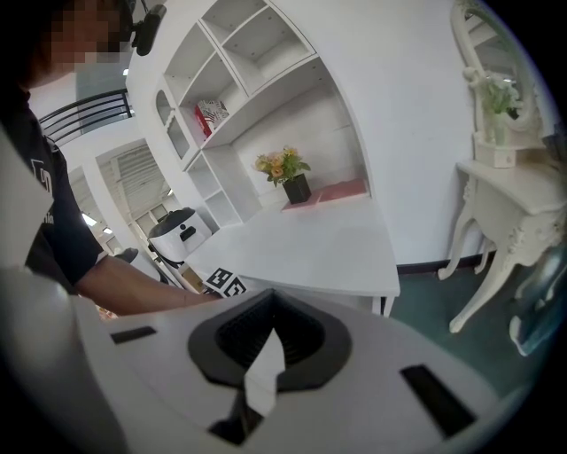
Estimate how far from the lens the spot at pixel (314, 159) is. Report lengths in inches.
25.2 in
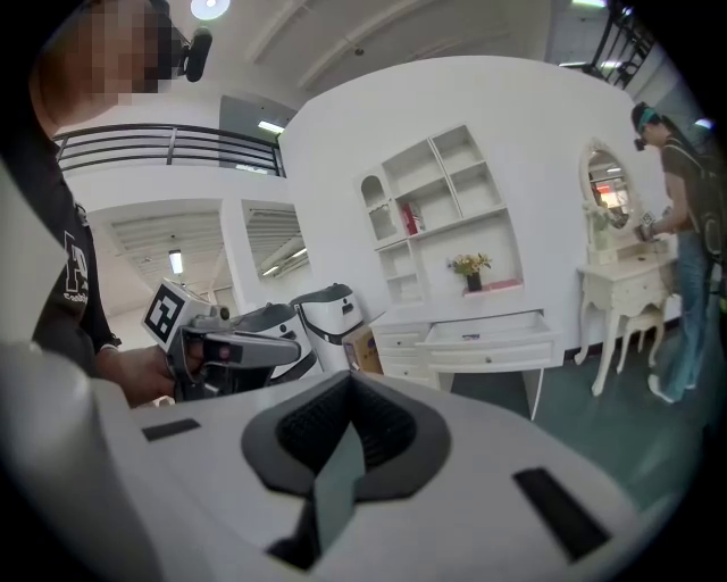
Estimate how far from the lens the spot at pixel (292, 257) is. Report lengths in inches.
187.4 in
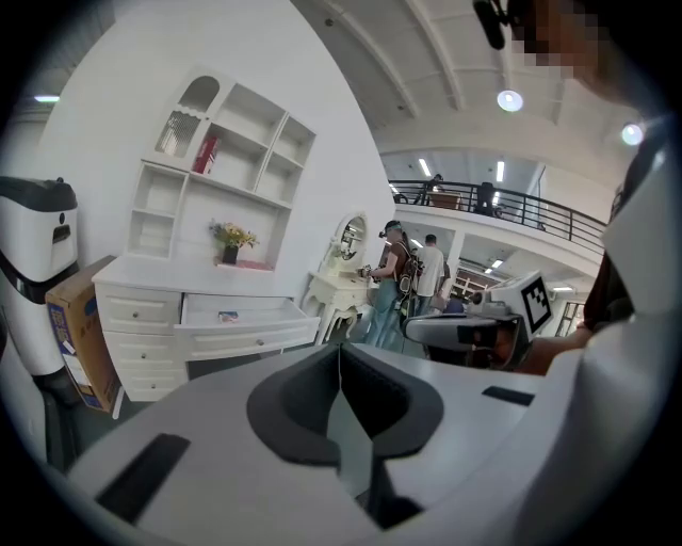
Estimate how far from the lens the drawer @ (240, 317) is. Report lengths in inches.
27.3 in
